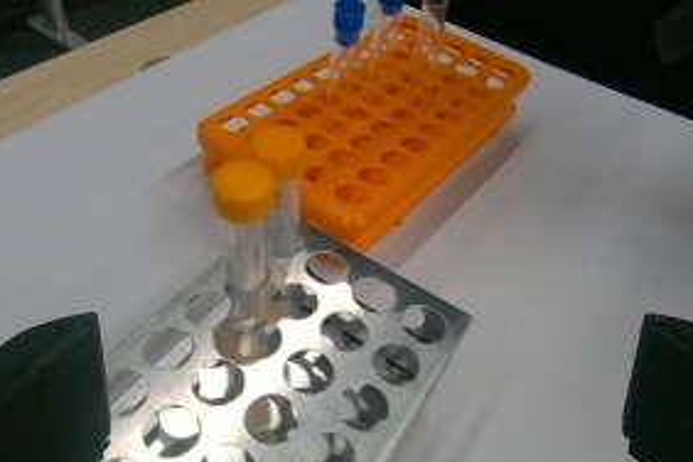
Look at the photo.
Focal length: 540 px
In reality, the orange-capped tube located at [242, 200] is 0.8 inches wide.
A straight line from the rack located at [288, 406] to the orange-capped tube located at [242, 200] would be 2.9 inches long.
The photo places the rack located at [288, 406] at a depth of 7.4 inches.
